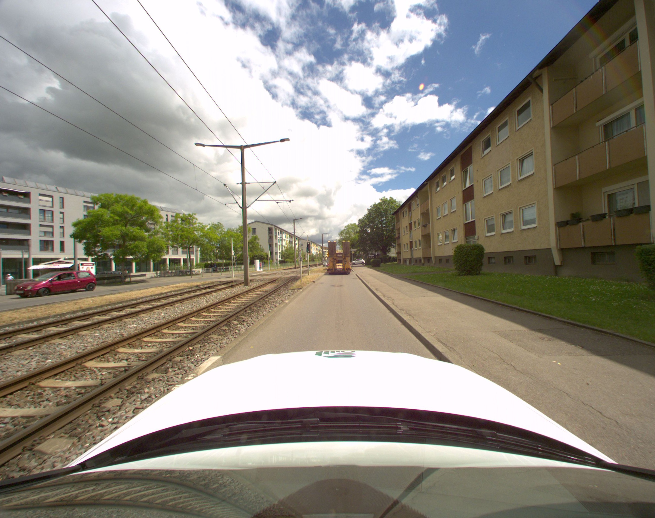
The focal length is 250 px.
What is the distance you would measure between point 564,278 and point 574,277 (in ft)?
4.79

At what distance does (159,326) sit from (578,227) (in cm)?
1551

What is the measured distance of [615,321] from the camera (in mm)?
4598

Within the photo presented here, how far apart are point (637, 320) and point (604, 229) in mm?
6904

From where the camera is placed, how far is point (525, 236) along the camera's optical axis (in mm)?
13466

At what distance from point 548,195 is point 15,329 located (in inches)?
799

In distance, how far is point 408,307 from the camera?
705 centimetres

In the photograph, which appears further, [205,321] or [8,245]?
[8,245]

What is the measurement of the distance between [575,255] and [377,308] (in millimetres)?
9728

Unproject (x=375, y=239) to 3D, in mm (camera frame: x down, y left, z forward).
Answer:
(-3427, -8415, 47957)

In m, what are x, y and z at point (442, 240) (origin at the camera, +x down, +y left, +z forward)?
(-1.74, -11.15, 24.79)

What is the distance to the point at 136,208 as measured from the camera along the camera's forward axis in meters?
22.0

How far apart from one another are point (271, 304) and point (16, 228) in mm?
64300

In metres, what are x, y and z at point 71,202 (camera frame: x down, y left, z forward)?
(-10.76, 51.59, 48.52)

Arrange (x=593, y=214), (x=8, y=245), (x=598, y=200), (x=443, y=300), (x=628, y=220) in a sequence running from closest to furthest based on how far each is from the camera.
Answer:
(x=443, y=300) < (x=628, y=220) < (x=593, y=214) < (x=598, y=200) < (x=8, y=245)

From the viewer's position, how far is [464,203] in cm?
2032

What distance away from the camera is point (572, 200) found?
1119 centimetres

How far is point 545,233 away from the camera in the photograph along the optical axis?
39.7 feet

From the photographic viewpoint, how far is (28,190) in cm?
4345

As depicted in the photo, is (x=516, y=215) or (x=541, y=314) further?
(x=516, y=215)

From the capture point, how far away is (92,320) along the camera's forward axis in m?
8.04

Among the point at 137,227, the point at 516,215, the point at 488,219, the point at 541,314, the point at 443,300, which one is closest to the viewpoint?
the point at 541,314

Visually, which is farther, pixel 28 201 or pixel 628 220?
pixel 28 201
